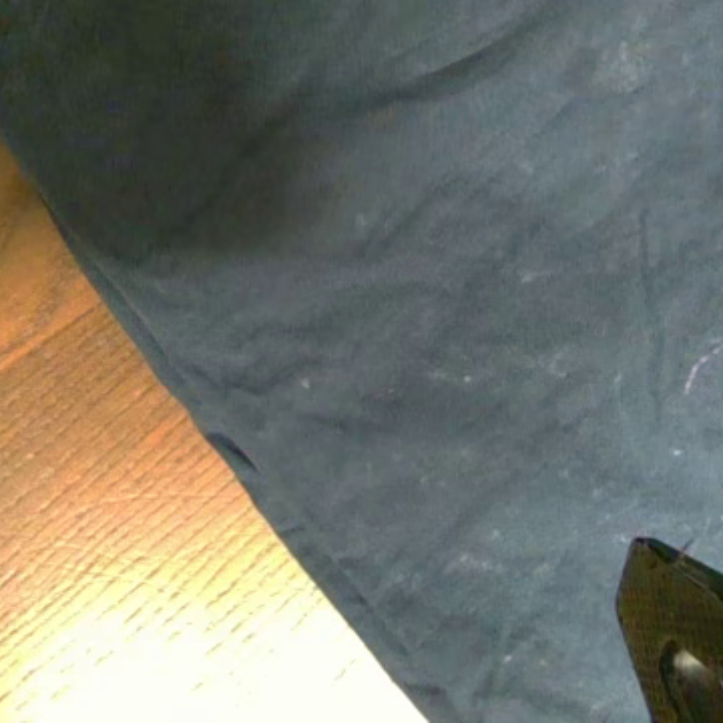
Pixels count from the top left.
Operator: left/right distance from the fingertips to the grey garment at (x=507, y=248)
I need it in cm. No need to be exact. Don't use digits.
Robot: Right: seven centimetres.
Operator: In this picture, how far from the camera is the grey garment at (x=507, y=248) (cm)? No need to be exact. Don't use digits.
Robot: Twenty-one centimetres.
